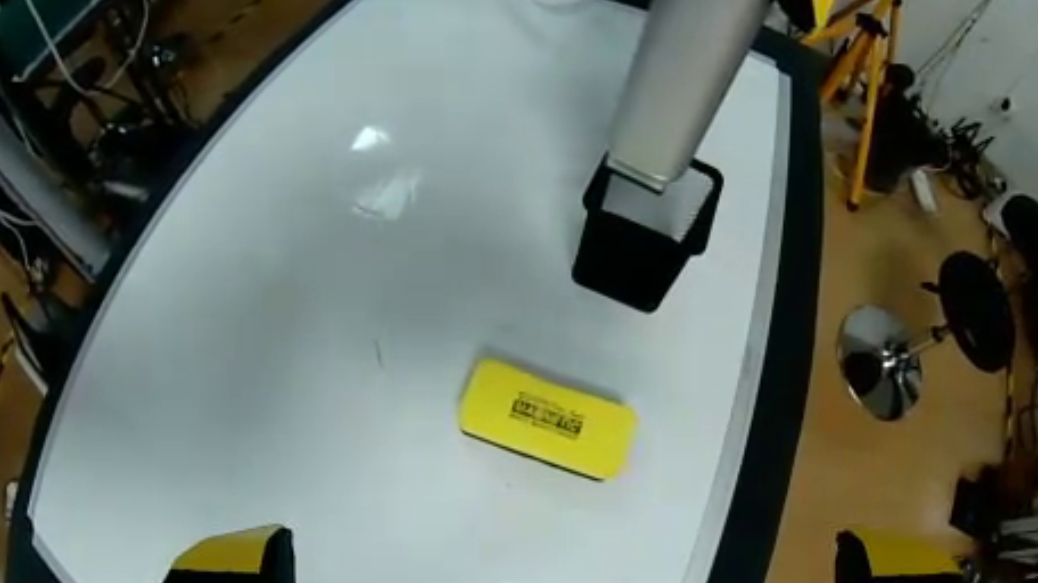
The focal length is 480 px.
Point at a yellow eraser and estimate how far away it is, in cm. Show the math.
Pixel: (520, 411)
Endpoints: (465, 391), (626, 448)
Apparent span = sqrt((626 - 465)^2 + (448 - 391)^2) = 171 px
Real span: about 10.9 cm
Depth = focal length * real span / apparent span = 480 * 10.9 / 171 = 30.6 cm
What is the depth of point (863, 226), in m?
1.499
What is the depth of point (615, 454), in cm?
29.6
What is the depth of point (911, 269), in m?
1.461
